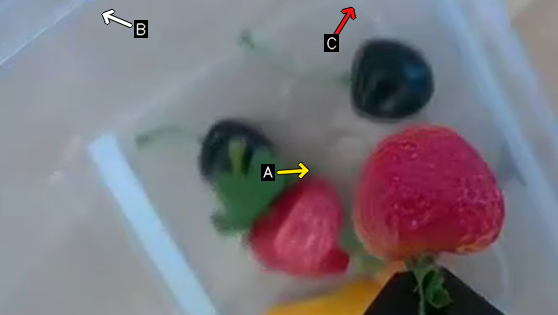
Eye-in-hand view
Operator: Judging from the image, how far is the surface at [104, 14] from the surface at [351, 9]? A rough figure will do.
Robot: 86 millimetres
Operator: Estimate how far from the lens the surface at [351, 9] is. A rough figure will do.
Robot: 175 millimetres
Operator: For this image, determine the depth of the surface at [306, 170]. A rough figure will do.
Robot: 186 millimetres
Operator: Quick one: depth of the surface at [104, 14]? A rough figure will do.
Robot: 200 millimetres
